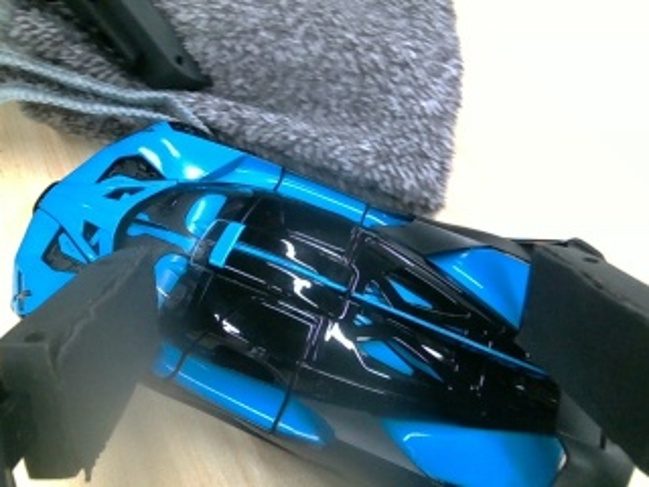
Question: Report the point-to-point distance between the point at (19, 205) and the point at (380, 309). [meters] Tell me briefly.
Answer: Approximately 0.121 metres.

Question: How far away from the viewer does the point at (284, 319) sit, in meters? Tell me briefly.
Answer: Somewhere near 0.100 metres.

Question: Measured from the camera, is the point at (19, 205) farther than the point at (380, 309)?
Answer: Yes.

